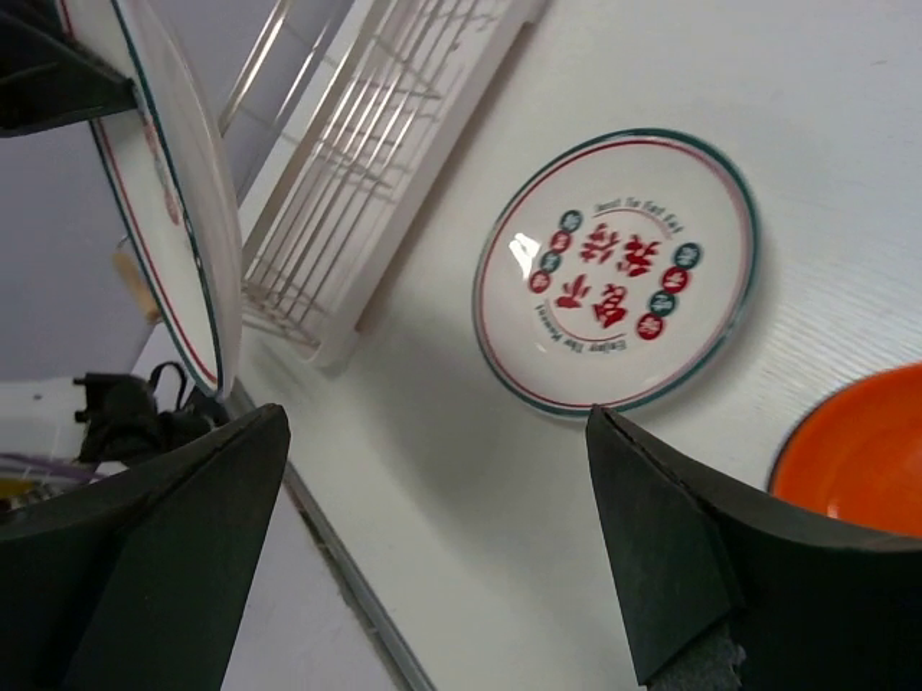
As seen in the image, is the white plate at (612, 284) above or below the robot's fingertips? Above
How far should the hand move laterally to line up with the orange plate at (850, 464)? Right by 19.3cm
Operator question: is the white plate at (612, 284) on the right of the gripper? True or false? True
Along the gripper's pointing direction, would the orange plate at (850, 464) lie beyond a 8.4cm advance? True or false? False
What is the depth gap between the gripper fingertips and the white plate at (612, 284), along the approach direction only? 19.3cm
